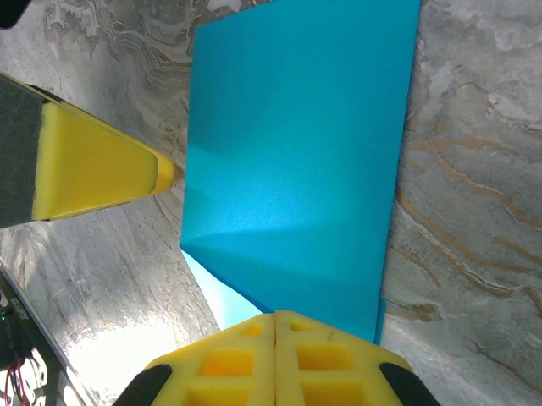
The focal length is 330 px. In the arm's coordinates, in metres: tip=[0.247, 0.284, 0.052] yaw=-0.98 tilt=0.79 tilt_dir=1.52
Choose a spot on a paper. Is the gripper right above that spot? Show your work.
Paper: pixel (300, 90)
Going straight down, the gripper lands at: (335, 299)
Gap right in the picture ≈ -0.013 m
Gap up in the picture ≈ 0.078 m
Picture right, in the arm's axes = (cos(yaw), sin(yaw)) = (cos(-0.98), sin(-0.98)) = (0.557, -0.830)
Picture up, in the arm's axes = (-sin(yaw), cos(yaw)) = (0.830, 0.557)
Move = gap right * picture right + gap up * picture up = -0.013 * (0.557, -0.830) + 0.078 * (0.830, 0.557) = (0.057, 0.054) m
New position = tip + move = (0.247, 0.284) + (0.057, 0.054) = (0.304, 0.338) m
Distance to move = sqrt(0.057^2 + 0.054^2) = 0.079 m
Lined up (within 0.02 m)? 0.079 >= 0.02, so no
